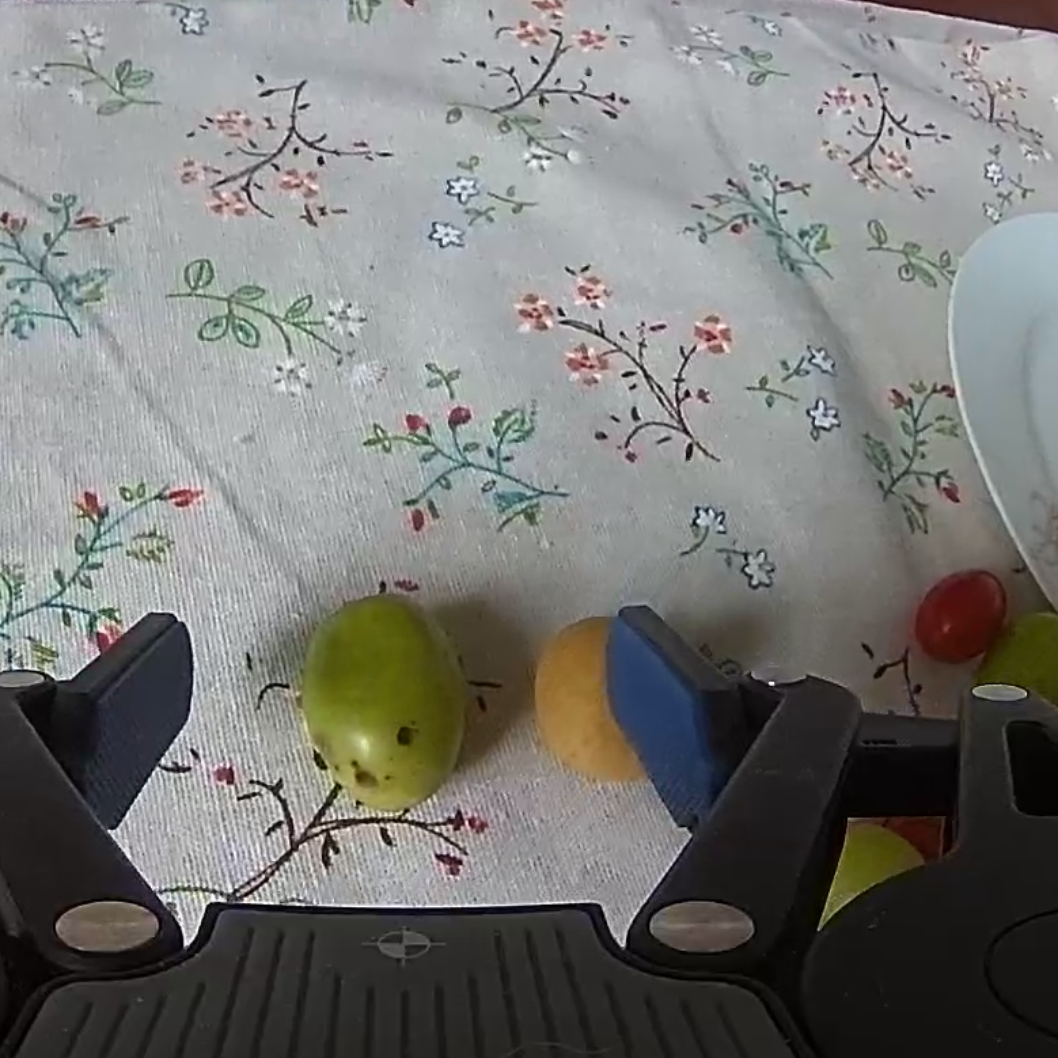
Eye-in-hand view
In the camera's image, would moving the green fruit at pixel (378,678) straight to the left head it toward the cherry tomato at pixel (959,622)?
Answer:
no
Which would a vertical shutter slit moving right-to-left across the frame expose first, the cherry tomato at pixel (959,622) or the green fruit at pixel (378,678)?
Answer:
the cherry tomato
